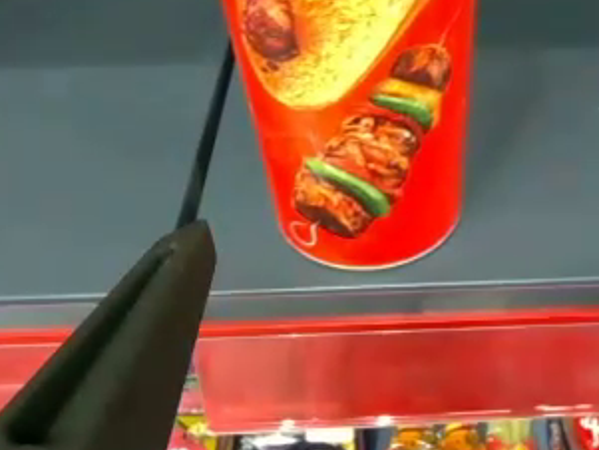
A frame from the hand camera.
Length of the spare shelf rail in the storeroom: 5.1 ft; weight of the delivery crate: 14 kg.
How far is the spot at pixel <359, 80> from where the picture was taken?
0.165 metres from the camera.
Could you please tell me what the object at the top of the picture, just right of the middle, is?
It is a red tapered container, like a snack tub or cup, with food pictured on it.
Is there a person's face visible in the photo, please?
No, there is no person's face visible in the photo.
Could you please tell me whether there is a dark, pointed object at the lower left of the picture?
Yes, there is a dark, pointed object at the lower left.
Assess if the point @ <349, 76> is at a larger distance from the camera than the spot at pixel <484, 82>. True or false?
false
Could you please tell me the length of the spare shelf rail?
5.1 ft
